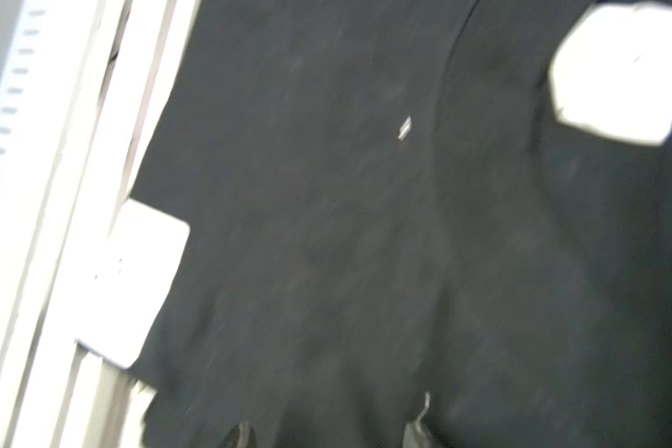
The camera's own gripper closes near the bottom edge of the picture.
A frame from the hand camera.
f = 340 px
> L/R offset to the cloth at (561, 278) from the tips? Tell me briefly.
For the cloth: 5.9 cm right.
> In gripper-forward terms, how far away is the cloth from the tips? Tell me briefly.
1.4 cm more.
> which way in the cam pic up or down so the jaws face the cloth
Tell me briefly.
Up, in the image.
